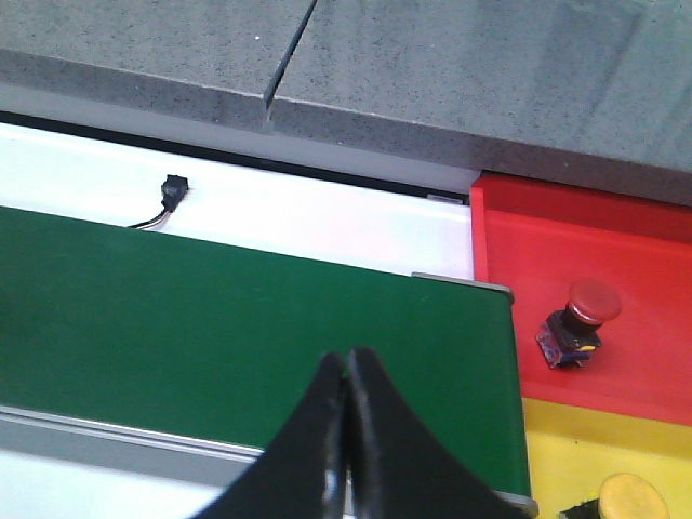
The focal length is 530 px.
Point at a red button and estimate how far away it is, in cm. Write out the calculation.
Position in the image: (595, 302)
Edges: (569, 301), (620, 301)
Apparent size = 620 - 569 = 51 px
Actual size ≈ 3.6 cm
Distance from the camera = focal length · actual size / apparent size = 530 · 3.6 / 51 = 37.4 cm
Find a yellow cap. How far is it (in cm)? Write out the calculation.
Position in the image: (628, 496)
Edges: (600, 496), (660, 496)
Apparent size = 660 - 600 = 60 px
Actual size ≈ 3.3 cm
Distance from the camera = focal length · actual size / apparent size = 530 · 3.3 / 60 = 29.1 cm
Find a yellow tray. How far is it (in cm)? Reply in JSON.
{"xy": [580, 446], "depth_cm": 39.7}
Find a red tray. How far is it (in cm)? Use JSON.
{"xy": [544, 235], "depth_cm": 55.0}
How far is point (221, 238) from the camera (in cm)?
50.0
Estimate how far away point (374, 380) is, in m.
0.099
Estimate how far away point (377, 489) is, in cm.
6.7
